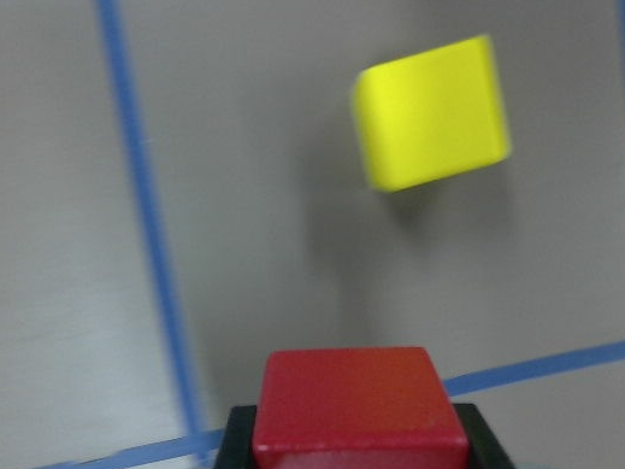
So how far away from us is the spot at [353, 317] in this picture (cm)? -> About 29.5 centimeters.
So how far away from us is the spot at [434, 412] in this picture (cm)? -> About 13.5 centimeters.
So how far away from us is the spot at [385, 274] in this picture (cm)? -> About 29.1 centimeters.
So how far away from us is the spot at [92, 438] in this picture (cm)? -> About 30.1 centimeters.
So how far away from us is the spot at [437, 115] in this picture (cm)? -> About 23.6 centimeters.
